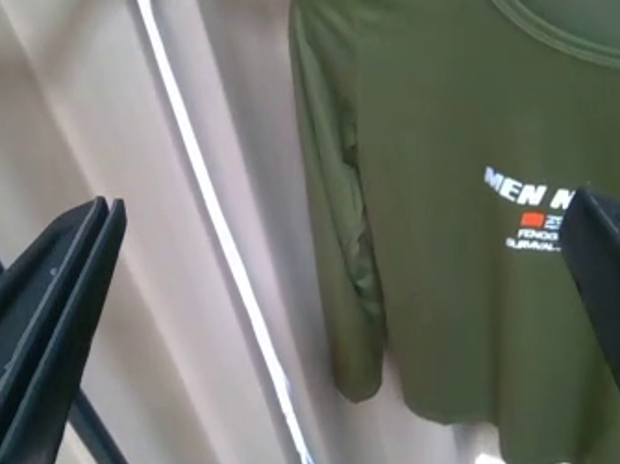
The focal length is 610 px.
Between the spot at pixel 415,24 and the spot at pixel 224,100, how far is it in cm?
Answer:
22
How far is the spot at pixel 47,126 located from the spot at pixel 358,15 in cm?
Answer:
32
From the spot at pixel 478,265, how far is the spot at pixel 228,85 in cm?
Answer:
27
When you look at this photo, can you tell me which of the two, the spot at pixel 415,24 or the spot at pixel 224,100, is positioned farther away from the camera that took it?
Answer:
spot at pixel 224,100
